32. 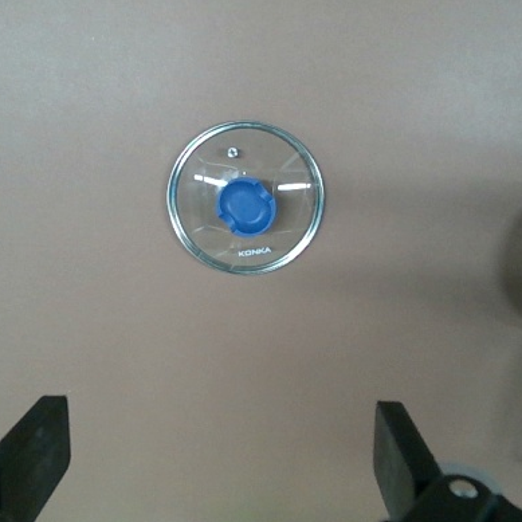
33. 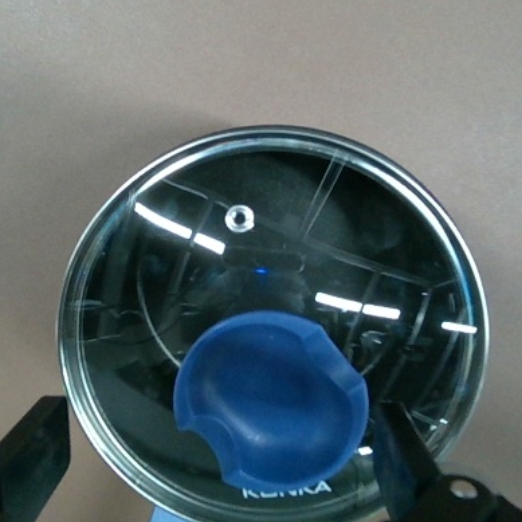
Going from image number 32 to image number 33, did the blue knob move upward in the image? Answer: No
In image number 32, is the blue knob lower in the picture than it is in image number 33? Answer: No
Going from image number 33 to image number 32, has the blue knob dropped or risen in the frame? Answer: Risen
